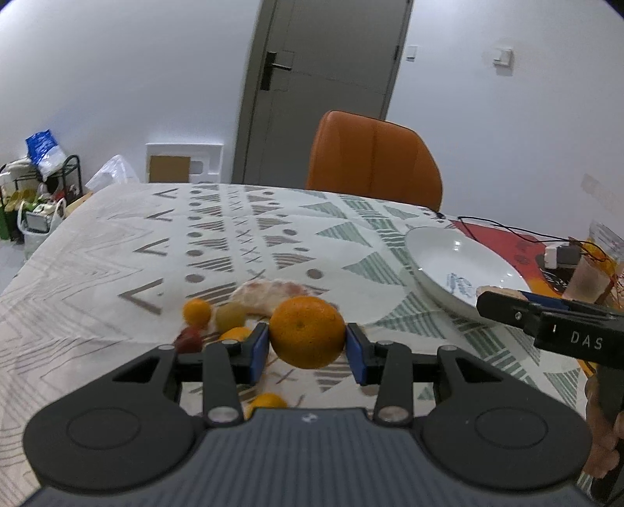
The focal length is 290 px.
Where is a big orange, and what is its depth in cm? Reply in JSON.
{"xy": [306, 328], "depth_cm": 13.8}
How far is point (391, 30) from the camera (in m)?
1.319
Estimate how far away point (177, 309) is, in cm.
23.4
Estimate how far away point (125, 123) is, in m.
1.277
